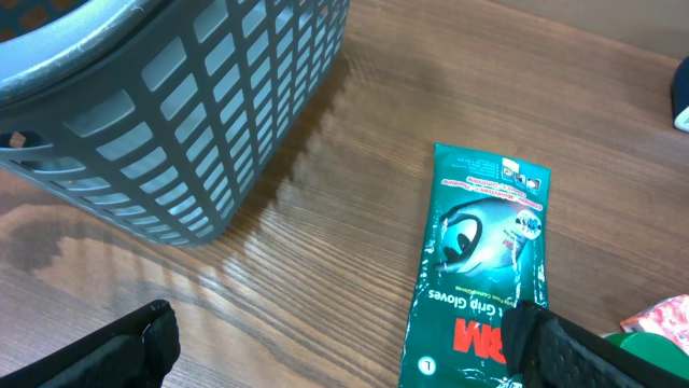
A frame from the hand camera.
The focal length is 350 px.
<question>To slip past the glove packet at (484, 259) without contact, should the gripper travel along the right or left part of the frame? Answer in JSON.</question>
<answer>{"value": "left"}</answer>
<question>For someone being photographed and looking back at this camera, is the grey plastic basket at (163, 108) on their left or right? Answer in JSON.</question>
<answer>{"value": "right"}</answer>
